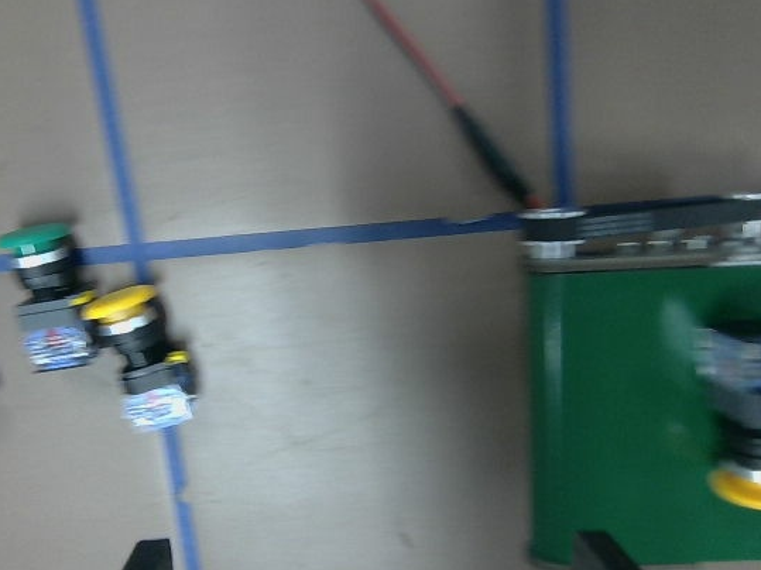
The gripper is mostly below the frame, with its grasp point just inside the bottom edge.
The vertical component of the yellow button located at x=122, y=305's offset from the gripper axis, in the wrist image, is four centimetres up.
Laterally, the yellow button located at x=122, y=305 lies away from the gripper tips by twelve centimetres to the left.
Along where the gripper points, the separation between its tips and the yellow button located at x=122, y=305 is nineteen centimetres.
